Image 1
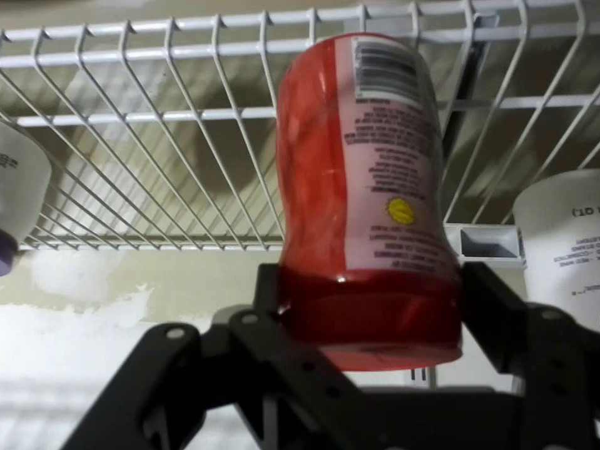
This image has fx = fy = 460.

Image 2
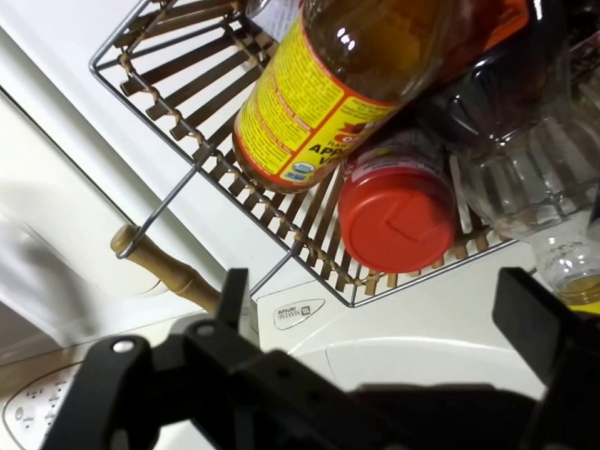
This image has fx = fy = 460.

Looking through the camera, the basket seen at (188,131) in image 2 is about 11.4 in away.
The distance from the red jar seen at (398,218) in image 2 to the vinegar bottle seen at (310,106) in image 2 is 2.9 in.
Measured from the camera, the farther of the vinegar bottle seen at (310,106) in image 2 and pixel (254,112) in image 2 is pixel (254,112) in image 2.
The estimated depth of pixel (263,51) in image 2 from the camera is 12.6 in.
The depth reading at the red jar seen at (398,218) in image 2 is 9.5 in.
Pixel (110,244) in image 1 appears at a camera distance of 19.8 in.
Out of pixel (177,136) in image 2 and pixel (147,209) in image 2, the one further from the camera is pixel (147,209) in image 2.
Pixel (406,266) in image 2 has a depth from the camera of 10.1 in.
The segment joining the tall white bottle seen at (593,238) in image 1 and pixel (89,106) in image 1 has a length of 12.7 in.
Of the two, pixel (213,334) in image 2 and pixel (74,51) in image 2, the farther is pixel (74,51) in image 2.
